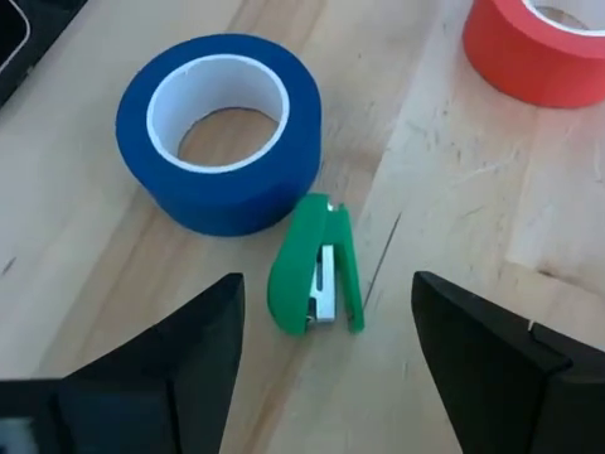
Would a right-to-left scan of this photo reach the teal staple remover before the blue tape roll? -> yes
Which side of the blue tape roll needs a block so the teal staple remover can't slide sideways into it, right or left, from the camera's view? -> right
